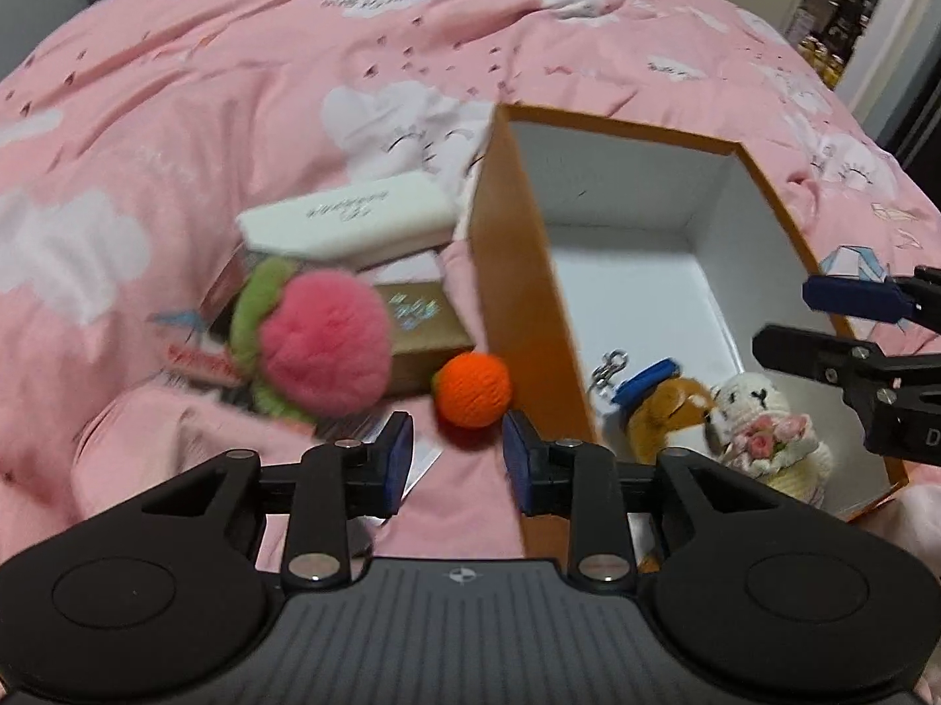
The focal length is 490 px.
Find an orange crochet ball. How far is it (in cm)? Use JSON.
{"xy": [471, 388], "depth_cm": 26.6}
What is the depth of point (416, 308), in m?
0.298
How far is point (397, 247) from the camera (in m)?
0.355
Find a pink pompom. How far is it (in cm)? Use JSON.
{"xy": [327, 337], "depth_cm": 24.1}
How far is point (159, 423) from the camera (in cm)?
18.6
